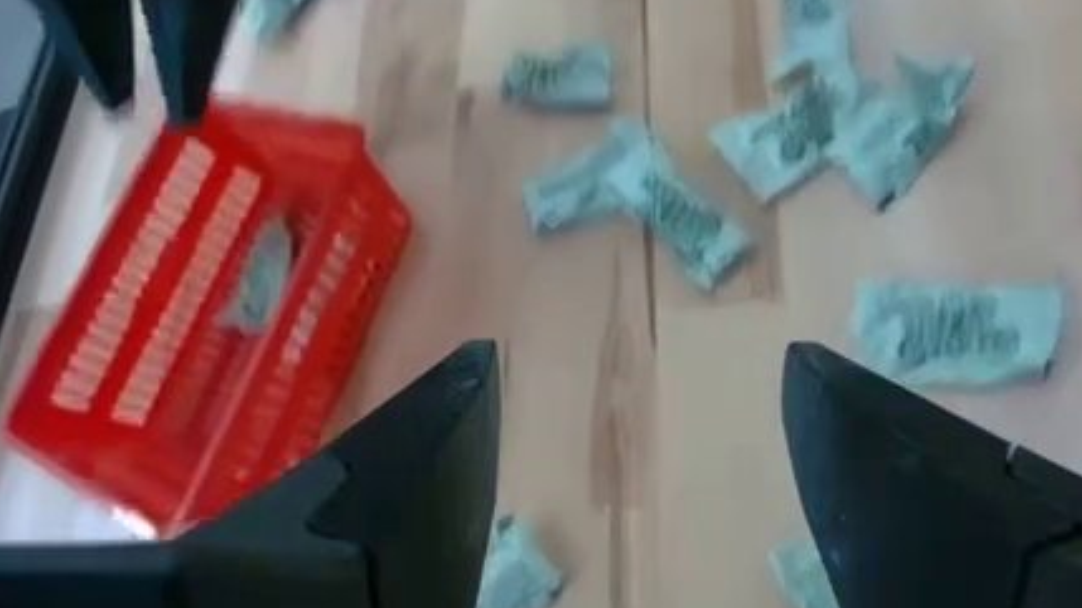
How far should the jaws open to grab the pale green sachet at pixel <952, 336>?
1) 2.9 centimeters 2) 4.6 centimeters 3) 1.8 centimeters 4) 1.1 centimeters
1)
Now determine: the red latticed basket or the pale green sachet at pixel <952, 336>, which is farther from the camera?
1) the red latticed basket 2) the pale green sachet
1)
